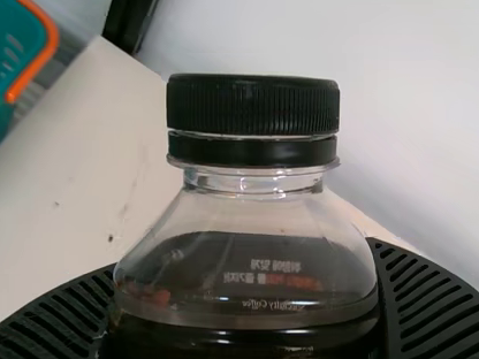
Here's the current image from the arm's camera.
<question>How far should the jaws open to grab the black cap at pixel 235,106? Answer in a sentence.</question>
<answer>The real-world width of the black cap at pixel 235,106 is close to 1.7 cm.</answer>
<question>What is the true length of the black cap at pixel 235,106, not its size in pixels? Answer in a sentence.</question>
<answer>The longest side of the black cap at pixel 235,106 is approximately 3.6 cm.</answer>
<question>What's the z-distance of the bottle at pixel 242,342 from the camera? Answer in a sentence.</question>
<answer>The camera depth at the bottle at pixel 242,342 is 8.2 cm.</answer>
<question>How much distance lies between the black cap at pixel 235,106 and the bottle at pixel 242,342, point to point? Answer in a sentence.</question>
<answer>The black cap at pixel 235,106 and the bottle at pixel 242,342 sit about 4.5 cm from each other.</answer>
